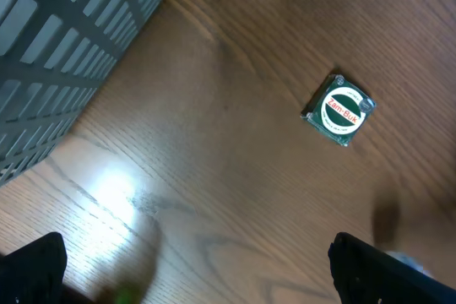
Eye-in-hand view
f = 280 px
Query: Is the grey basket at (12, 84) on the left or right of the gripper as seen in the photo?
Result: left
Query: After a 2in push forward along its pointing axis, is the end effector still shy of the grey basket at (12, 84)?
Result: yep
Query: wrist camera vertical offset from the gripper axis to the grey basket at (12, 84)
In inches, please.
Result: up by 1.6
